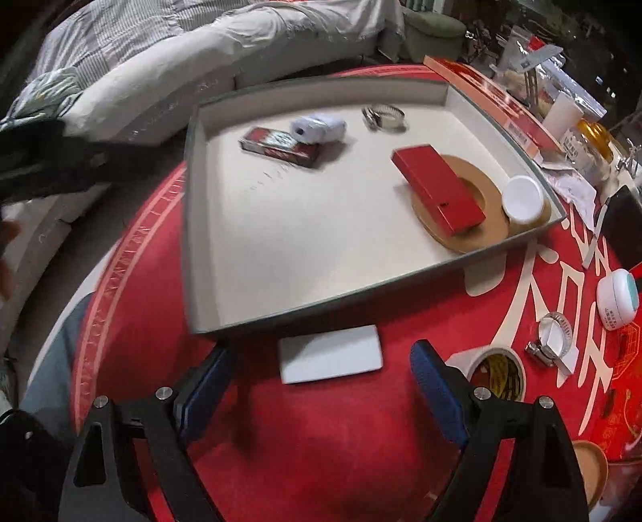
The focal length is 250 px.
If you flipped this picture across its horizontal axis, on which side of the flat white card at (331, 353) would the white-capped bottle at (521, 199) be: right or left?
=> Right
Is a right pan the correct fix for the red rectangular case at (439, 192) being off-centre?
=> Yes
